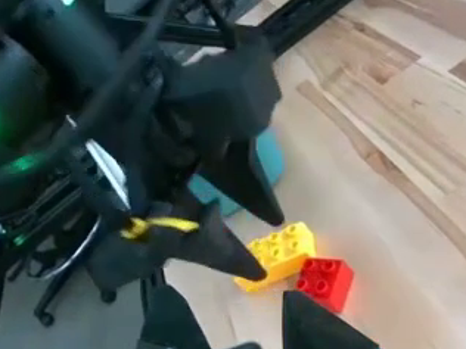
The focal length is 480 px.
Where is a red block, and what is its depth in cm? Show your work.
Position in the image: (325, 283)
Edges: (301, 274), (349, 290)
Size in the image = √((349 - 301)² + (290 - 274)²) = 51 px
Real size ≈ 3.5 cm
Distance from the camera = focal length × real size / size in the image = 480 × 3.5 / 51 = 32.9 cm
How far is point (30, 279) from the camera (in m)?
2.503
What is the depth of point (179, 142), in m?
0.267
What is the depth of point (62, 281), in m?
2.252
